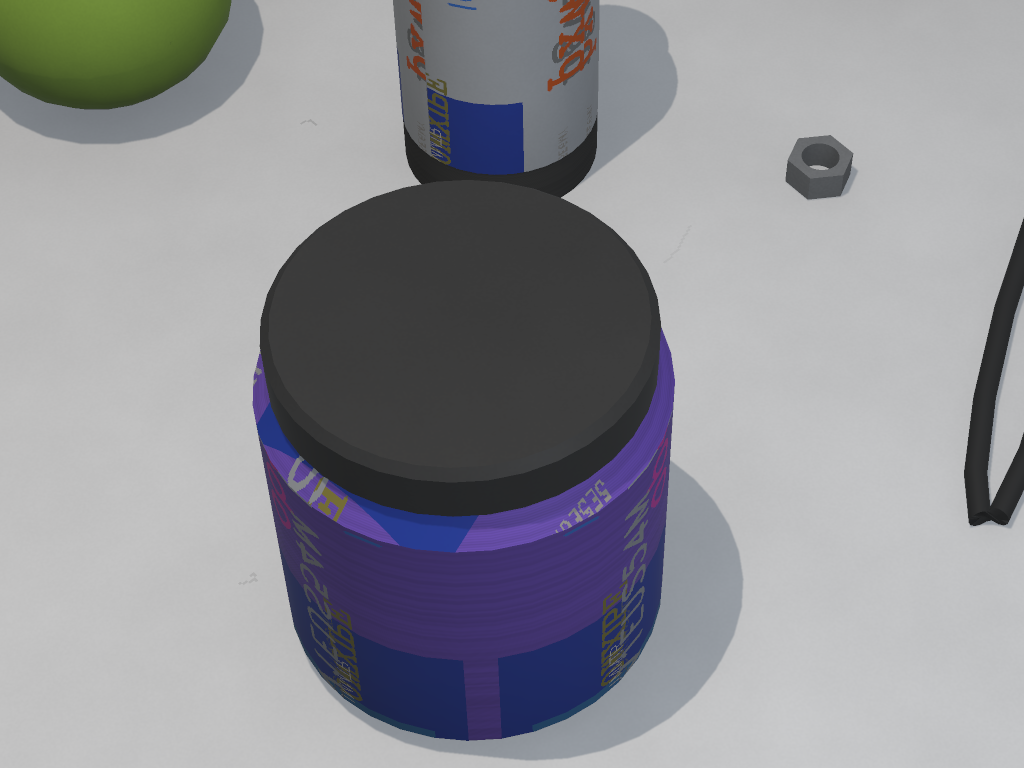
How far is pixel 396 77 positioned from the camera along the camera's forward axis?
608 millimetres

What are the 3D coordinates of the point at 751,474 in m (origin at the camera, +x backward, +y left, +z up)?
(-0.512, -0.059, -0.022)

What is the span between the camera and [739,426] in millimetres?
522

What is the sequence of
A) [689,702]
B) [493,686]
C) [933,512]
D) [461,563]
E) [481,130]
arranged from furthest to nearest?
[481,130] > [933,512] > [689,702] > [493,686] > [461,563]

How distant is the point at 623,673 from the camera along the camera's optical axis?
1.535 feet

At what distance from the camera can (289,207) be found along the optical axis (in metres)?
0.575

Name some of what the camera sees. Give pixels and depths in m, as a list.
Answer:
- nut [819,156]: 0.578 m

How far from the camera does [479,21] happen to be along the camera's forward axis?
519mm

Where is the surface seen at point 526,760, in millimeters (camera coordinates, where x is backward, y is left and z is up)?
(-462, -3, -84)

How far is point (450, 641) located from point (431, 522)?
0.120 ft

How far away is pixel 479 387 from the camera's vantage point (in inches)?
15.89

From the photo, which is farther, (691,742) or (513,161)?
(513,161)

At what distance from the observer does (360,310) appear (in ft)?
1.368

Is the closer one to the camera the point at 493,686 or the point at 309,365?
the point at 309,365

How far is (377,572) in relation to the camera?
414mm

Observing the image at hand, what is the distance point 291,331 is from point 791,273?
7.32 inches

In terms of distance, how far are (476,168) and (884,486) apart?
0.141 metres
